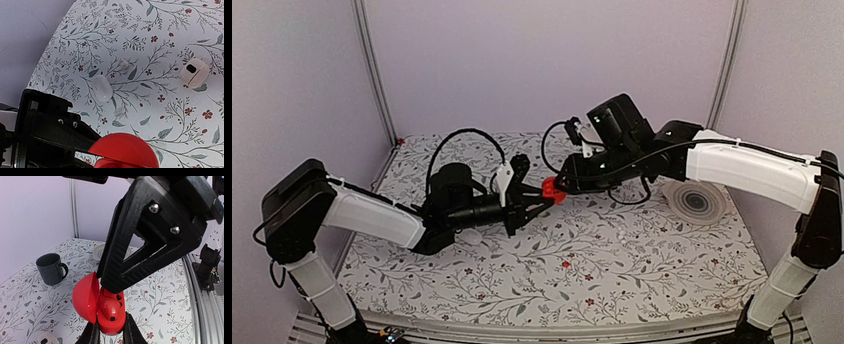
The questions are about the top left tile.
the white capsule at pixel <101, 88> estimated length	6.2 centimetres.
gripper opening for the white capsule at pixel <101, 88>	3.6 centimetres.
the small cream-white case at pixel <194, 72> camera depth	28.6 centimetres.
